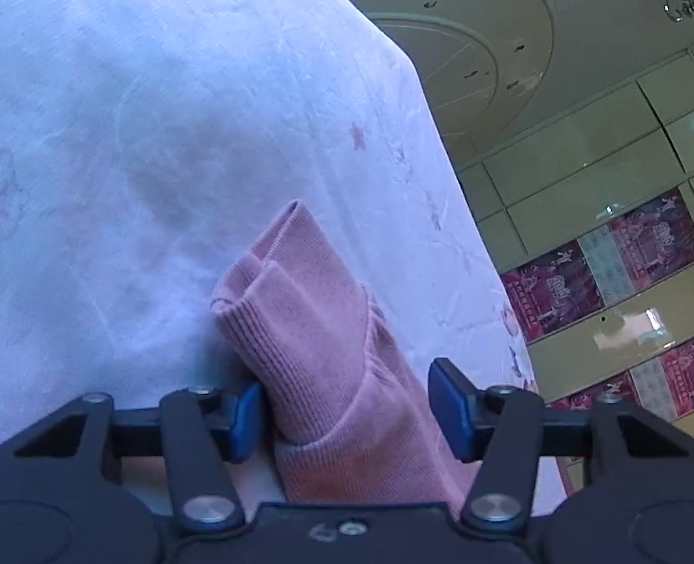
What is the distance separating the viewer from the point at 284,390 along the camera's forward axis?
12.9cm

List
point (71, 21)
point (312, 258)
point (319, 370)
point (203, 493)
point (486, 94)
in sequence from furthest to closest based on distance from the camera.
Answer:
point (486, 94) > point (312, 258) > point (319, 370) > point (71, 21) > point (203, 493)

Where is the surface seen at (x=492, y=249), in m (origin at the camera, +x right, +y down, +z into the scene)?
(0.747, -0.161, 2.419)

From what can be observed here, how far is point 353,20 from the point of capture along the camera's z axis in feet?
0.953

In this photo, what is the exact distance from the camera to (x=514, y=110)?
5.622 feet

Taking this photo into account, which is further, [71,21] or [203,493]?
[71,21]

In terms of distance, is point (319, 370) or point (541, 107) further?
point (541, 107)

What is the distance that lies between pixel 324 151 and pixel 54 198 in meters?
0.143

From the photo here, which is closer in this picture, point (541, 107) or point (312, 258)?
point (312, 258)

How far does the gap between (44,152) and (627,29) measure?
76.51 inches

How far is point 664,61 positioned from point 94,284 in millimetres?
2703

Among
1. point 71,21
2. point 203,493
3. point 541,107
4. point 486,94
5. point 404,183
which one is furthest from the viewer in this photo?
point 541,107

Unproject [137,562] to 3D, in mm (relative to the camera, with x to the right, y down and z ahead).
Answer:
(-26, 35, 49)

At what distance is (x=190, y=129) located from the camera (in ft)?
0.453

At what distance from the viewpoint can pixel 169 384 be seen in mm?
116

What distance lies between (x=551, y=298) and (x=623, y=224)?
53.2 cm

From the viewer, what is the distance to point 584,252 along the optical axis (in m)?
2.238

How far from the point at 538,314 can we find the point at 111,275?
97.95 inches

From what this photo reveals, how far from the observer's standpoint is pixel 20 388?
7.8 centimetres

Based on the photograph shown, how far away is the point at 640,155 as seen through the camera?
2052mm

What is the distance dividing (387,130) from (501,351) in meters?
0.226

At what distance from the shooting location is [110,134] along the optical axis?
0.109 metres

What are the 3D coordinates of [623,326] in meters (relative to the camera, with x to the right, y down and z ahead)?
(1.409, 0.245, 2.193)
